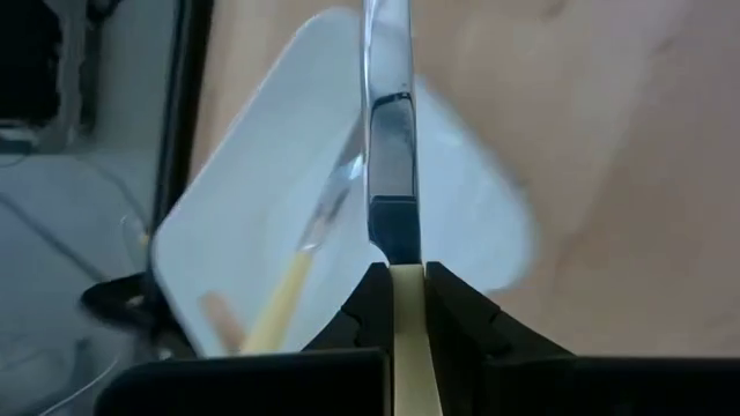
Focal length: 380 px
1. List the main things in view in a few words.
Two knives, white tray, wooden surface, black gripper
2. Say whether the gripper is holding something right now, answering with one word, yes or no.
Yes
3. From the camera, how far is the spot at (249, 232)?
23.8 cm
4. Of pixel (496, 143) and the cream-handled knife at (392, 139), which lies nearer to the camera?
the cream-handled knife at (392, 139)
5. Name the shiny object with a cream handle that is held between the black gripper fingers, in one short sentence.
It is a table knife with a metal blade.
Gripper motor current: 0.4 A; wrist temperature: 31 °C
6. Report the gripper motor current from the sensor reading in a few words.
0.4 A
